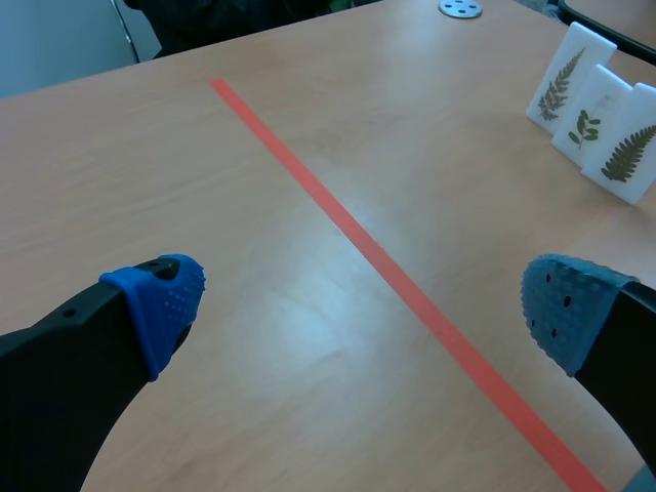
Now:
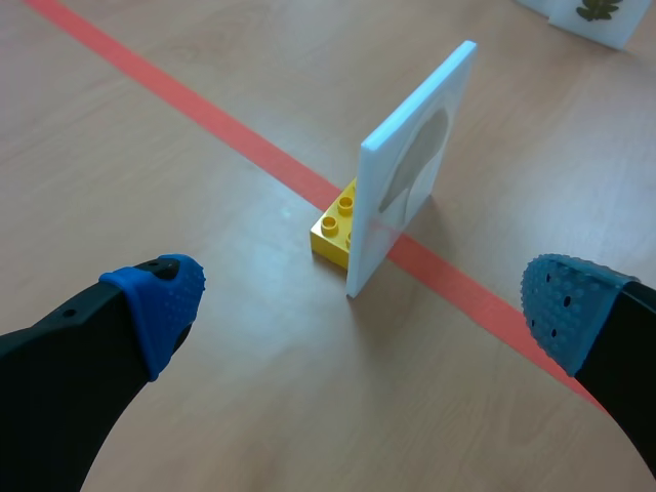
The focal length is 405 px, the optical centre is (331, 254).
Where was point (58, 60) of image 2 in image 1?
[232, 136]
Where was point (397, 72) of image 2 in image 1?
[455, 188]
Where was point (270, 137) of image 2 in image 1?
[356, 216]
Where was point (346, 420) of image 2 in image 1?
[363, 406]
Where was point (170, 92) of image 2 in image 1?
[297, 171]
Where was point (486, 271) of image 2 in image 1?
[480, 339]
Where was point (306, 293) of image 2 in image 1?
[356, 323]
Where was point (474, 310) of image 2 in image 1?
[464, 362]
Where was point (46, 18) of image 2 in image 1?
[230, 107]
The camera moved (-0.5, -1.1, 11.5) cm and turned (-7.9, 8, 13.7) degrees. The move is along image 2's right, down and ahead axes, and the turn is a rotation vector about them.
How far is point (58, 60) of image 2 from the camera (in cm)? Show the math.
Match in image 1: (232, 136)
Lens distortion: small
Without the rotation = (232, 136) rotated by (7.9, -8, -13.7) degrees = (128, 102)
Parallax in x = 128 - 58 = 70 px
Pixels from centre = 128 - 331 = -203 px
Depth = (focal length · move right - pixels from centre · move ahead) / parallax = (405 · (-0.5) - (-203) · 11.5) / 70 = (-202.5 - (-2334.5)) / 70 = 2132 / 70 = 30.5 cm
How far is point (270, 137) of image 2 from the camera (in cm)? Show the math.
Match in image 1: (356, 216)
Lens distortion: small
Without the rotation = (356, 216) rotated by (7.9, -8, -13.7) degrees = (283, 161)
Parallax in y = 161 - 137 = 24 px
Pixels from centre = 161 - 254 = -93 px
Depth = (focal length · move down - pixels from centre · move ahead) / parallax = (405 · (-1.1) - (-93) · 11.5) / 24 = (-445.5 - (-1069.5)) / 24 = 624 / 24 = 26.0 cm
